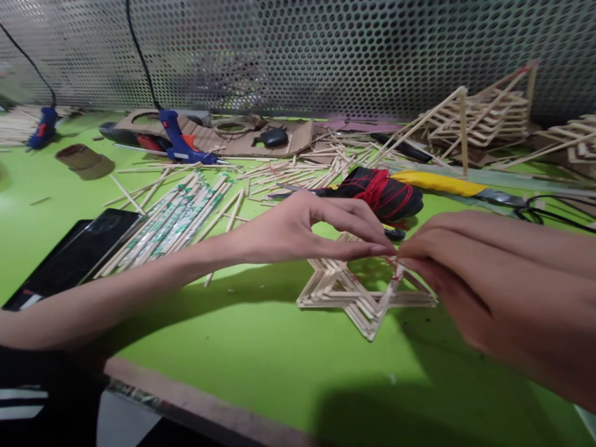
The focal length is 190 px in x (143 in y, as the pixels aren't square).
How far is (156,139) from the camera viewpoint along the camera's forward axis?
333 mm

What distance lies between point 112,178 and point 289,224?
1.393 feet

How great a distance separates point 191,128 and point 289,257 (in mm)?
430

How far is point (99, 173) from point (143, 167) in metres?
0.083

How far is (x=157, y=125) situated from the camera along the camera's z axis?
31.9 centimetres

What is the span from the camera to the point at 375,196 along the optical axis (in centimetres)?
23.4

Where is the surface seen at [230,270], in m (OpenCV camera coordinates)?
(-0.086, 0.079, 0.236)

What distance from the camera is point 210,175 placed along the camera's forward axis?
0.341 metres

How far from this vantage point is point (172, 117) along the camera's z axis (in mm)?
292

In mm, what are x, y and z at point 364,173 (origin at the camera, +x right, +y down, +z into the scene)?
(74, -76, 236)

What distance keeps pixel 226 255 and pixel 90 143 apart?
1.977 ft

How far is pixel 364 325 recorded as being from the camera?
19.1cm

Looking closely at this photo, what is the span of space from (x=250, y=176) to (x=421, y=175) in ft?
0.864

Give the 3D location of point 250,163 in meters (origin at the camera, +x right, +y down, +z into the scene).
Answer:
(-0.094, -0.154, 0.365)

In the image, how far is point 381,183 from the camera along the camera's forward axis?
9.18 inches

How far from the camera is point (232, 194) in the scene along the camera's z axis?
306 mm

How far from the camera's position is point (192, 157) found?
1.114 feet
